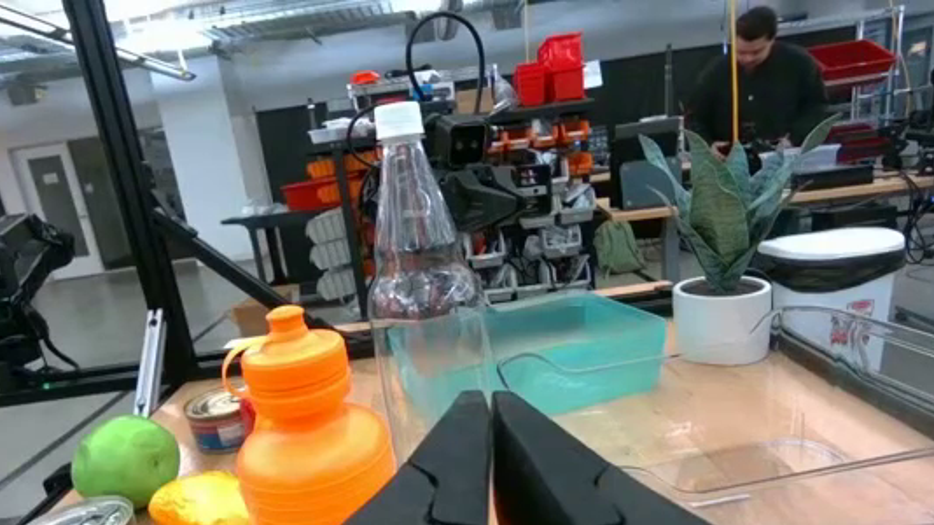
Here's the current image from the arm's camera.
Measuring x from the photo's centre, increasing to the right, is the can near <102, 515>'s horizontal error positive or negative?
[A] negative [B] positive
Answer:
[A] negative
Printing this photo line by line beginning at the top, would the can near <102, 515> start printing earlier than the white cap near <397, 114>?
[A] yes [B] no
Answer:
[B] no
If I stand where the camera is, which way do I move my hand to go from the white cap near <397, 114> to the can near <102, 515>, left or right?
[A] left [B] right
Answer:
[A] left
